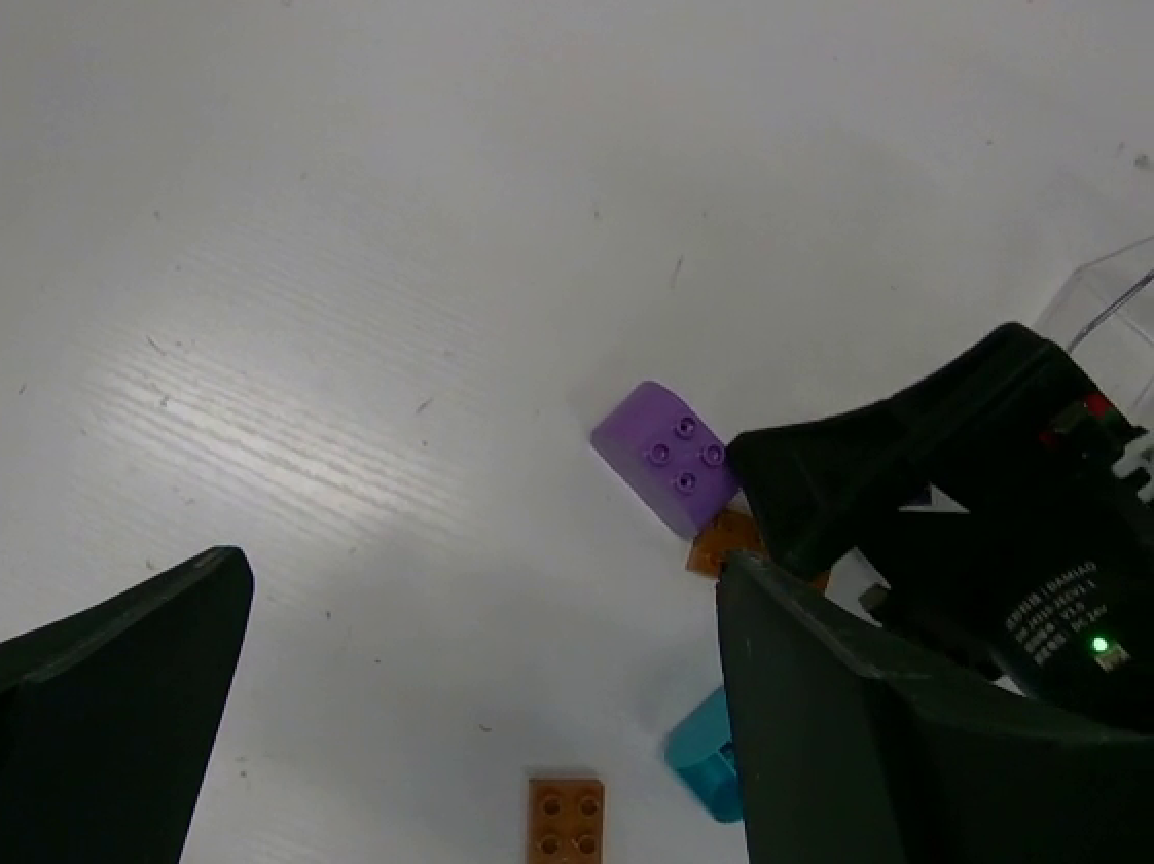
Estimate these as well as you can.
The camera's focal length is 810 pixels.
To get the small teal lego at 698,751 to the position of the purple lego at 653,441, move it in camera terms 1.9 centimeters to the left, 12.6 centimeters up and 0.0 centimeters back.
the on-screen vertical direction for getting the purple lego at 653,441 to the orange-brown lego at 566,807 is down
